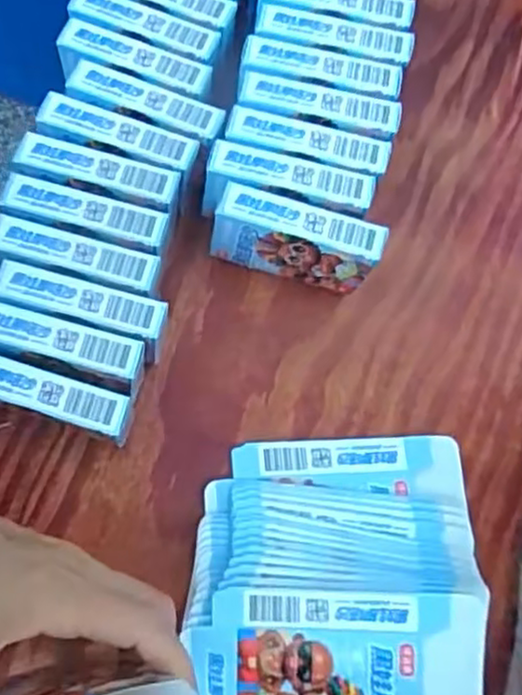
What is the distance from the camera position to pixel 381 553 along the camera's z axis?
382 mm

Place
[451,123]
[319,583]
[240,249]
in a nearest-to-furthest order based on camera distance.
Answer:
1. [319,583]
2. [240,249]
3. [451,123]

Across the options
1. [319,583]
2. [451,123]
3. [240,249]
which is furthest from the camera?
[451,123]

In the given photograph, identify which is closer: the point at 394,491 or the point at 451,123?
the point at 394,491

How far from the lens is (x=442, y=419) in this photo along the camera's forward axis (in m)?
0.43

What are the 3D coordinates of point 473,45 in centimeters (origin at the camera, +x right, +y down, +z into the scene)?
(14.5, -21.3, 48.1)

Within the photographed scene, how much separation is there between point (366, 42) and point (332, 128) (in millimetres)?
62

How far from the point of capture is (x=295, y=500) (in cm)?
39.2

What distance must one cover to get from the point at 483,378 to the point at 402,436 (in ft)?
0.21

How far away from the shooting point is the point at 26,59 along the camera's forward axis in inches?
45.10

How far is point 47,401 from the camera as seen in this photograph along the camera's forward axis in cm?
32.9

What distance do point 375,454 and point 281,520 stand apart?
0.07 meters

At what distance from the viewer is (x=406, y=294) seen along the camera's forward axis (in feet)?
1.44

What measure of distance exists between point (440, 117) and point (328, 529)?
0.28 metres

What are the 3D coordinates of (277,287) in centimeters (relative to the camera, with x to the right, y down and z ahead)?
(0.8, -4.0, 43.0)

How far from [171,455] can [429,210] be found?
0.749ft

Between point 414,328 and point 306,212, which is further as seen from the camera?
point 414,328

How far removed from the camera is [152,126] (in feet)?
1.21

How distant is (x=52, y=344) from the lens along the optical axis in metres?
0.34

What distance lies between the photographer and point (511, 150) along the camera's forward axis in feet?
1.55

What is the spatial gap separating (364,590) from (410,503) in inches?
2.54

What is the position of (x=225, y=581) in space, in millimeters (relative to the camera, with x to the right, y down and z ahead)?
(-21, 116, 354)

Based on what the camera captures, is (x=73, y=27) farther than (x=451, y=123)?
No
